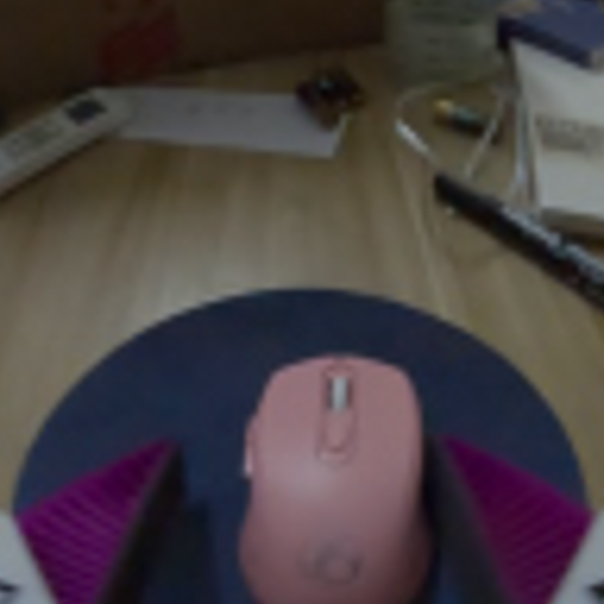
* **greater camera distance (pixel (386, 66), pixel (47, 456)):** Pixel (386, 66).
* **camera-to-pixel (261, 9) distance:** 16.2 in.
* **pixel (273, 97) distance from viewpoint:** 15.9 in.
